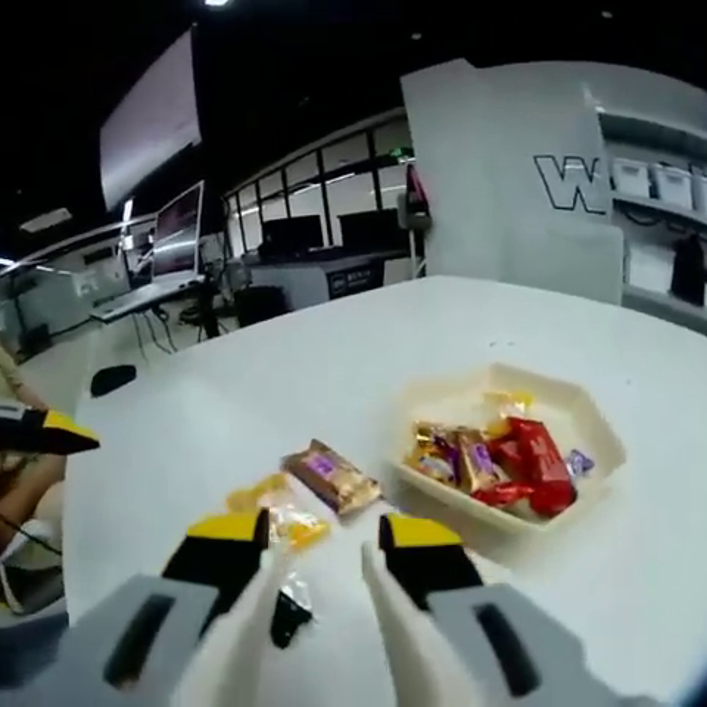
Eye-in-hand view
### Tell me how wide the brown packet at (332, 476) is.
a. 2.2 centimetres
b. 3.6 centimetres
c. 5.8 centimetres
b

